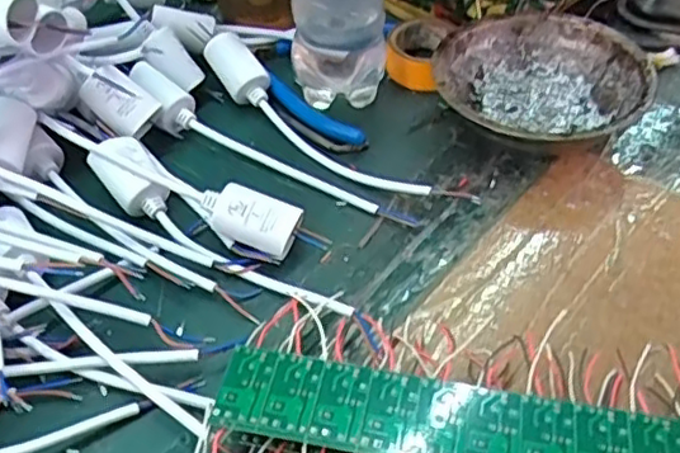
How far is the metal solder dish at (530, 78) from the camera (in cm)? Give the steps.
Edge pixels: (432, 69), (656, 80)
Physical size ~ 13.8 cm
Size in pixels = sqrt((656 - 432)**2 + (80 - 69)**2) = 224 px
Focal length ~ 750 px
Distance from the camera = focal length * physical size / size in pixels = 750 * 13.8 / 224 = 46.2 cm
